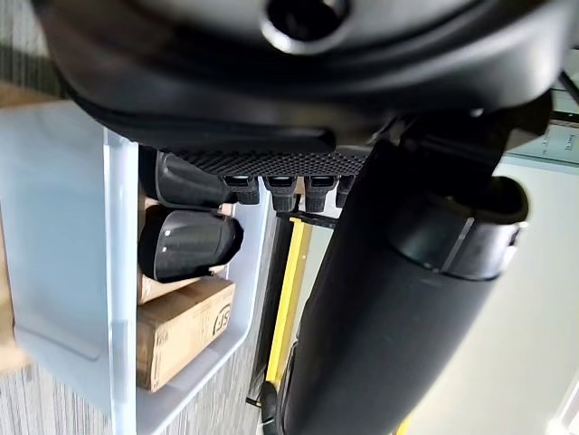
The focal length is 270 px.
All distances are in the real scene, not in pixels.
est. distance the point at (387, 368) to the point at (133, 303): 345 mm.
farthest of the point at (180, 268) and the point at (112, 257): The point at (180, 268).
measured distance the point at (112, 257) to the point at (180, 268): 172 mm.
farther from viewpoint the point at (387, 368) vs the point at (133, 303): The point at (133, 303).
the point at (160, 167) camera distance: 384 mm.
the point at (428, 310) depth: 58 mm.
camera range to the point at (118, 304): 322 mm.
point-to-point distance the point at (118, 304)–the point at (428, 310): 366 mm.
